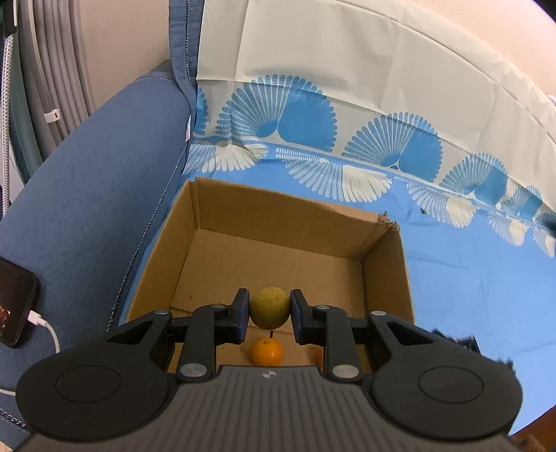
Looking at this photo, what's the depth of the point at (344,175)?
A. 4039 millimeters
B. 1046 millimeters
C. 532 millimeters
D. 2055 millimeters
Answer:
C. 532 millimeters
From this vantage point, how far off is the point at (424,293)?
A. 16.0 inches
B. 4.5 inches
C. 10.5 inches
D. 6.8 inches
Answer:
A. 16.0 inches
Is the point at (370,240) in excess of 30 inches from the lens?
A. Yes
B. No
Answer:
B. No
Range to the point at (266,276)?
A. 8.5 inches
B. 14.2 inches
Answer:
B. 14.2 inches
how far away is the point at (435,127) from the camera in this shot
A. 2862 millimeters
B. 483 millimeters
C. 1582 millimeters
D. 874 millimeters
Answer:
B. 483 millimeters
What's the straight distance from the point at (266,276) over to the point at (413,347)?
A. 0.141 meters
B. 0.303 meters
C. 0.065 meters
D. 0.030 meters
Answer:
B. 0.303 meters
